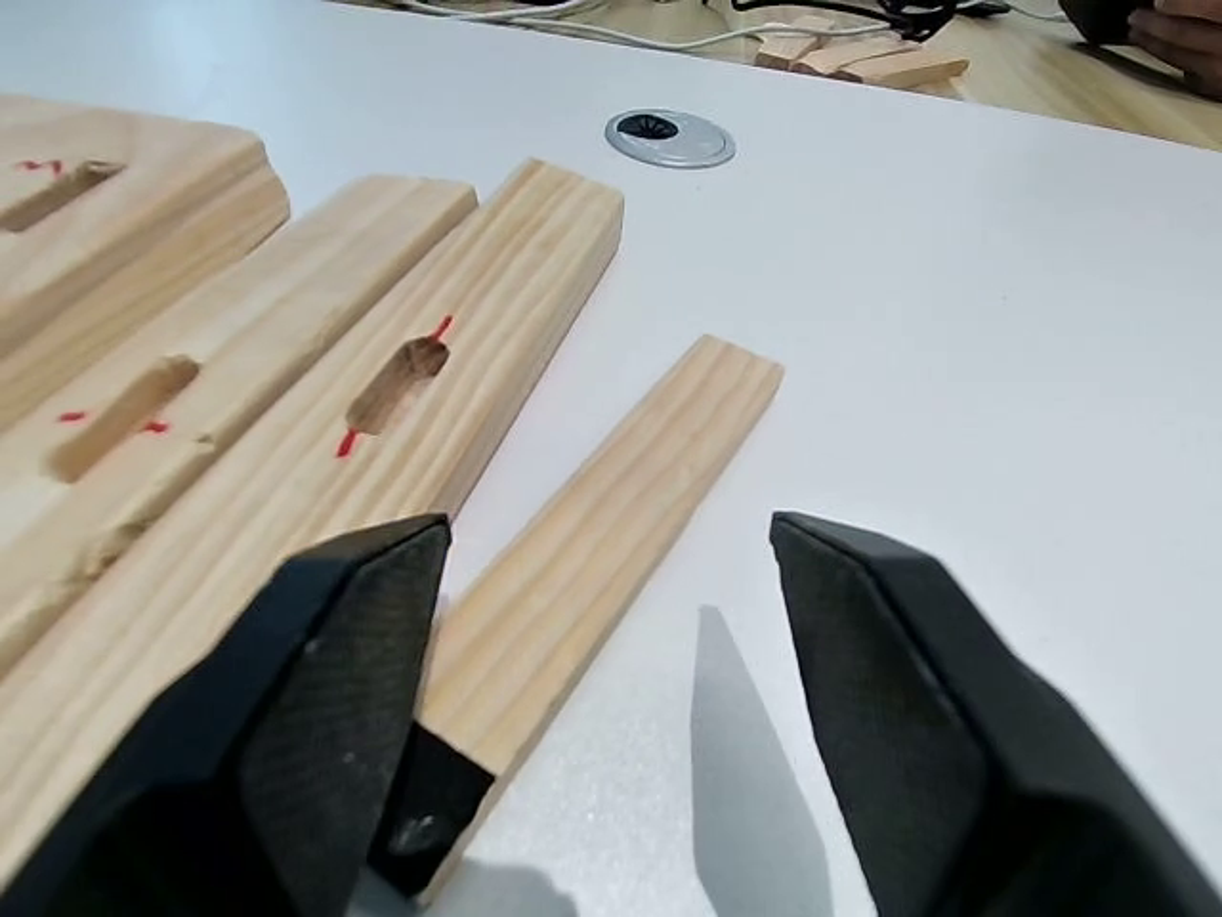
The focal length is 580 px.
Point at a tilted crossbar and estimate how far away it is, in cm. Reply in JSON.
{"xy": [611, 518], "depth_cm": 12.7}
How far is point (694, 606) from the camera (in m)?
0.118
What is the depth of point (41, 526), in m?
0.093
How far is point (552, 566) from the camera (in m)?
0.118
